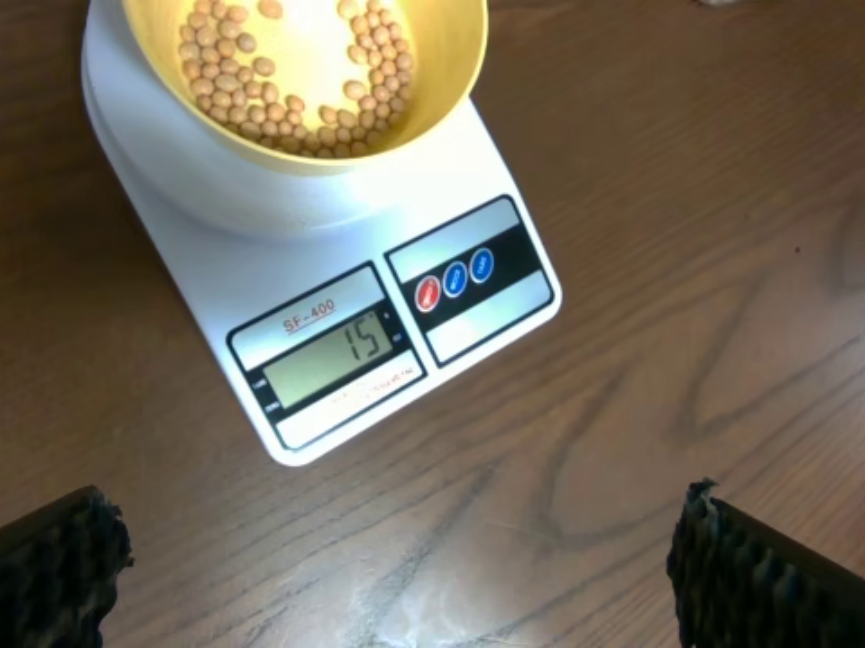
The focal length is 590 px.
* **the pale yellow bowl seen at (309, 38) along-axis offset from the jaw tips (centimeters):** 18.1
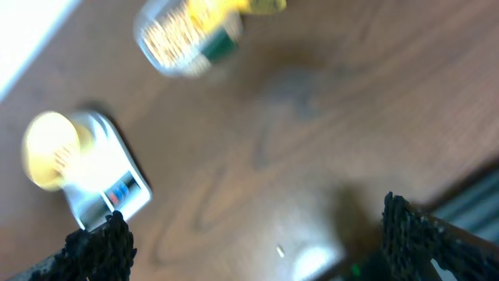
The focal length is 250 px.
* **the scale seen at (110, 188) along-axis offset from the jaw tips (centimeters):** 28.3
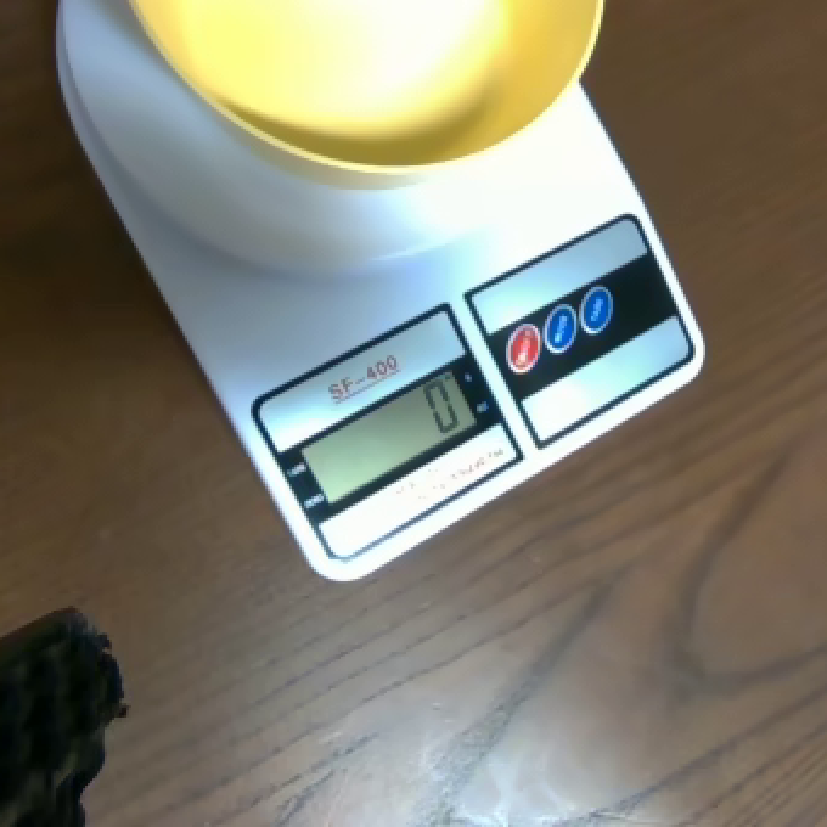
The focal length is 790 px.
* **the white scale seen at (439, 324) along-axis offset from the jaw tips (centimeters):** 15.7
